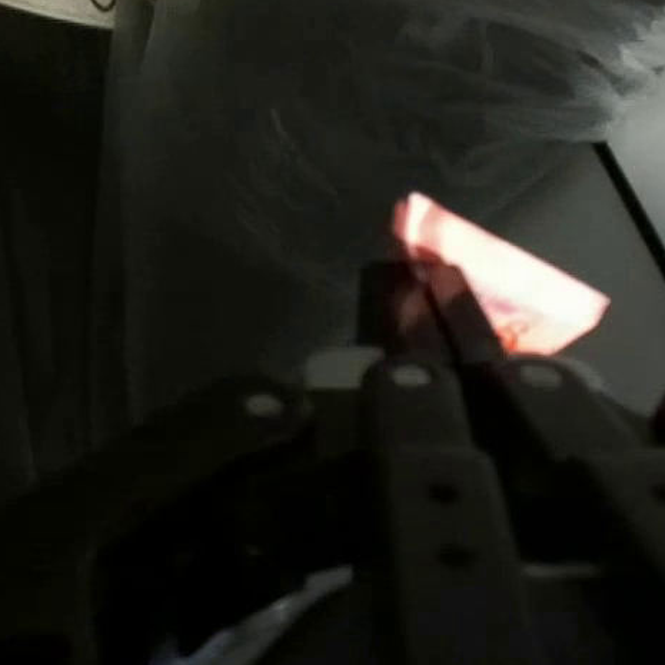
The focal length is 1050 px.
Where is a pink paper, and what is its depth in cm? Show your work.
Position in the image: (529, 283)
Endpoints: (393, 235), (582, 337)
Size in pixels = sqrt((582 - 393)^2 + (337 - 235)^2) = 215 px
Physical size: about 3.5 cm
Depth = focal length * physical size / size in pixels = 1050 * 3.5 / 215 = 17.1 cm
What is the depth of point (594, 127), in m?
0.361
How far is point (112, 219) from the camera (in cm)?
46.9
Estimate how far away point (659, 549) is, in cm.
9.0
